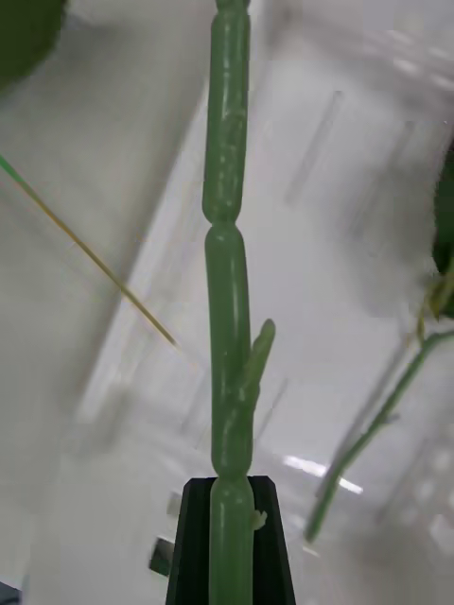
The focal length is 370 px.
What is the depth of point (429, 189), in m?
0.23
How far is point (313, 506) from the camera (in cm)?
26.7
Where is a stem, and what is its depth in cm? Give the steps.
Location: (316, 520)
Endpoints: (305, 529), (439, 334)
Span in pixels = √((439 - 305)² + (529 - 334)²) = 237 px
Actual span ≈ 16.7 cm
Distance = focal length × actual span / span in pixels = 370 × 16.7 / 237 = 26.1 cm
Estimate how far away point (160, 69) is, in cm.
23.4
